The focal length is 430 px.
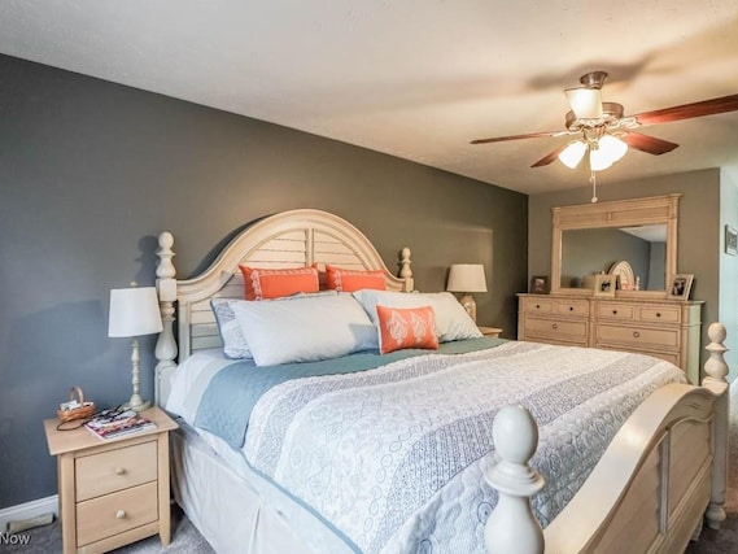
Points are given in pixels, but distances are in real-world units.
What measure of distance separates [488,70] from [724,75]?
1210 mm

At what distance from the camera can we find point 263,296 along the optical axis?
261 cm

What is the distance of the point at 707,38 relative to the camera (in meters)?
1.85

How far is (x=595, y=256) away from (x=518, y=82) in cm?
305

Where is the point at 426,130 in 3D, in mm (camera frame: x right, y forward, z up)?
(411, 3115, 1054)

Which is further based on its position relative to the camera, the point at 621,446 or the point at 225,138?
the point at 225,138

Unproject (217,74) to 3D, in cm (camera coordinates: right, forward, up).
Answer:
(-80, 231, 107)

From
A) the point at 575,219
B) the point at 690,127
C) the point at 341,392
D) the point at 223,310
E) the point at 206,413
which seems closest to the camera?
the point at 341,392

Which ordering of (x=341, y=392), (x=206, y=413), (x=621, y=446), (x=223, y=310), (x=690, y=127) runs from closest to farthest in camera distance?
(x=621, y=446), (x=341, y=392), (x=206, y=413), (x=223, y=310), (x=690, y=127)

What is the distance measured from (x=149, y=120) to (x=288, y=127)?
92cm

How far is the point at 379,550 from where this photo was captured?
3.41ft

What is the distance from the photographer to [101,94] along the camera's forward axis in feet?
7.79

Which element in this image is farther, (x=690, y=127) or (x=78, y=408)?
(x=690, y=127)

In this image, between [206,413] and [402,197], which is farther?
[402,197]

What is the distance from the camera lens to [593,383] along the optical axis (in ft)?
5.84

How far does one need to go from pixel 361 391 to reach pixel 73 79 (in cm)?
221

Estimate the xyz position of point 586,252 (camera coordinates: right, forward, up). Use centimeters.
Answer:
(244, 483, 28)

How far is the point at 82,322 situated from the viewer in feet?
7.53

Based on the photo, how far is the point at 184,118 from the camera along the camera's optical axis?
265 centimetres

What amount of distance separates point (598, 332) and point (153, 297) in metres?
4.05

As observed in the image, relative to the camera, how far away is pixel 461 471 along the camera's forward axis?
1066mm

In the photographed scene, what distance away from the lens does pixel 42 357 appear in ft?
7.20

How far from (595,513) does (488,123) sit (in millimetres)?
2490
